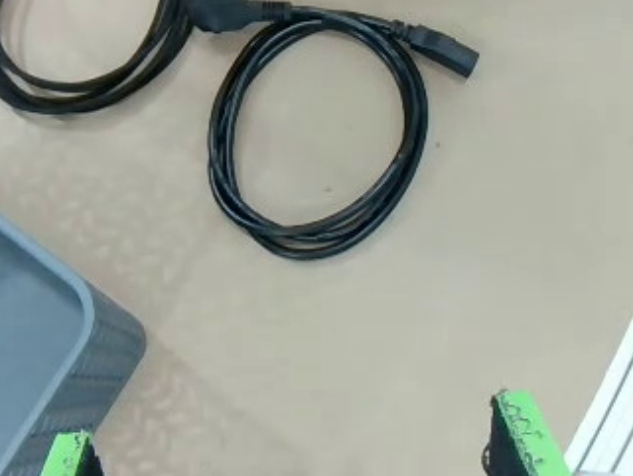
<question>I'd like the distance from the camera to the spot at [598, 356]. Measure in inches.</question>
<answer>16.4 inches.</answer>
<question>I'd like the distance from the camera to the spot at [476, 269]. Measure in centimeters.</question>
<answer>43.1 centimeters.</answer>
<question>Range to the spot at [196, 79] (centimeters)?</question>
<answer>46.3 centimeters.</answer>
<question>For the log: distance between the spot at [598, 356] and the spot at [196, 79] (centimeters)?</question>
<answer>31.6 centimeters.</answer>
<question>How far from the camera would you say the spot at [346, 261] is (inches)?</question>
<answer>17.1 inches.</answer>
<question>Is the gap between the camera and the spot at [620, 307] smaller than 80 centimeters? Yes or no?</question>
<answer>Yes.</answer>
